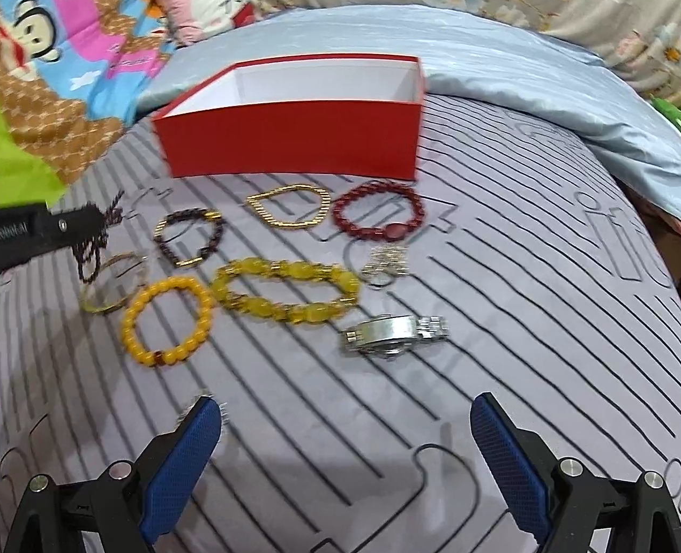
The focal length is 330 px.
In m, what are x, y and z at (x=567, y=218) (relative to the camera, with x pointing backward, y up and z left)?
(-0.221, 0.052, -0.182)

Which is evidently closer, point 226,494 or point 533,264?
point 226,494

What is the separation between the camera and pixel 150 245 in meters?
0.225

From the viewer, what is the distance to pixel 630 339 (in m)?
0.151

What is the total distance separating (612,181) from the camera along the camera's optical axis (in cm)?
27.8

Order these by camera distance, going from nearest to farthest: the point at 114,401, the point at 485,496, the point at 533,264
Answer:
the point at 485,496, the point at 114,401, the point at 533,264

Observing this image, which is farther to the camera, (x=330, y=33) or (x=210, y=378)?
(x=330, y=33)

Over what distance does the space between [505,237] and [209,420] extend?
8.18 inches

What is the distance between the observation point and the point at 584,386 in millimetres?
138

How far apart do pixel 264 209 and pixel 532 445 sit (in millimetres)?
218

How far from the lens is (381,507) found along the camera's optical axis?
11.4 centimetres

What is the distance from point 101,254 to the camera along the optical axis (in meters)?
0.226

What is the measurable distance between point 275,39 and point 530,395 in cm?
74.3

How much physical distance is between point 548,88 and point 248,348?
1.832 feet

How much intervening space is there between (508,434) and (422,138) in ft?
0.940

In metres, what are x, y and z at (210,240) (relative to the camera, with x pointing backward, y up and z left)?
(-0.217, 0.026, 0.089)

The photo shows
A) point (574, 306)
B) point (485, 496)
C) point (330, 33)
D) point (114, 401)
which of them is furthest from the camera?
point (330, 33)

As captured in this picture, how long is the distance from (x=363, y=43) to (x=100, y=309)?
0.577 meters

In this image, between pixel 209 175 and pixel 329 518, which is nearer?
pixel 329 518

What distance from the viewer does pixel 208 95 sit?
31.3 centimetres

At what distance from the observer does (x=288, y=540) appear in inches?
4.14

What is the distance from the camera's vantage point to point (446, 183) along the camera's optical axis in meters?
0.249

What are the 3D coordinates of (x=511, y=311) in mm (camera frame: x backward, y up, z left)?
(-172, -18, -98)
